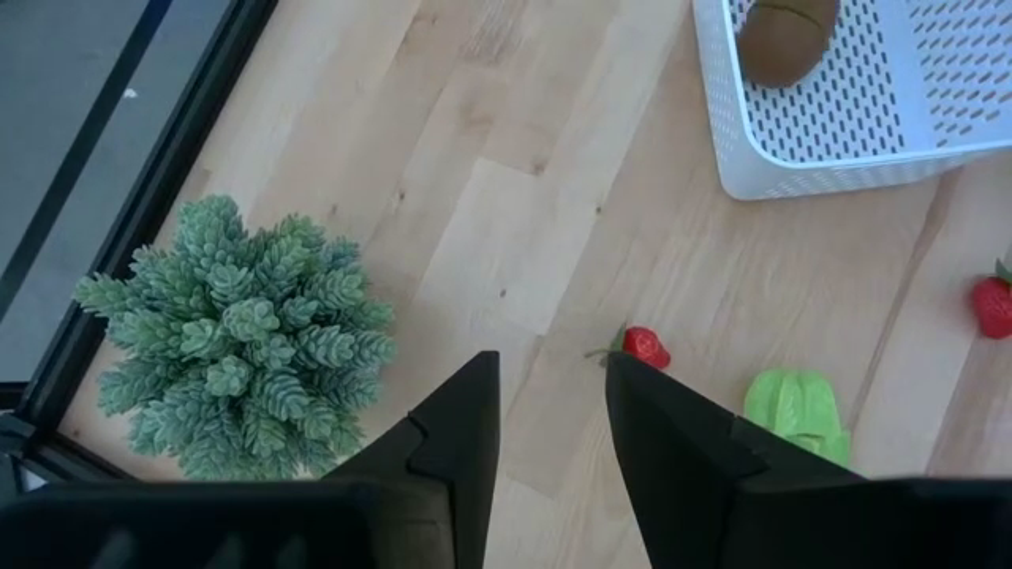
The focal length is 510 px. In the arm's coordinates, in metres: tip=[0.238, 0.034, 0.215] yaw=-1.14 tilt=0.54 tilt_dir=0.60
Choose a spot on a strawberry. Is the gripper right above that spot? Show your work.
Strawberry: pixel (638, 340)
Going straight down, the gripper lands at: (562, 381)
Offset right in the picture ≈ 0.045 m
Offset up in the picture ≈ 0.024 m
Picture right, in the arm's axes = (cos(yaw), sin(yaw)) = (cos(-1.14), sin(-1.14)) = (0.418, -0.909)
Picture up, in the arm's axes = (-sin(yaw), cos(yaw)) = (0.909, 0.418)
Move = offset right · picture right + offset up · picture up = 0.045 · (0.418, -0.909) + 0.024 · (0.909, 0.418) = (0.041, -0.031) m
Target = tip + move = (0.238, 0.034) + (0.041, -0.031) = (0.279, 0.003) m
Length of the move = √(0.041² + (-0.031)²) = 0.051 m
Lined up (within 0.02 m)? 0.051 ≥ 0.02, so no
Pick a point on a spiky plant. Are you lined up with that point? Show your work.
Spiky plant: pixel (247, 323)
Going straight down, the gripper lands at: (562, 381)
Offset right in the picture ≈ -0.136 m
Offset up in the picture ≈ 0.025 m
Picture right, in the arm's axes = (cos(yaw), sin(yaw)) = (cos(-1.14), sin(-1.14)) = (0.418, -0.909)
Picture up, in the arm's axes = (-sin(yaw), cos(yaw)) = (0.909, 0.418)
Move = offset right · picture right + offset up · picture up = -0.136 · (0.418, -0.909) + 0.025 · (0.909, 0.418) = (-0.034, 0.134) m
Target = tip + move = (0.238, 0.034) + (-0.034, 0.134) = (0.204, 0.168) m
Length of the move = √((-0.034)² + 0.134²) = 0.138 m
Lined up (within 0.02 m)? 0.138 ≥ 0.02, so no
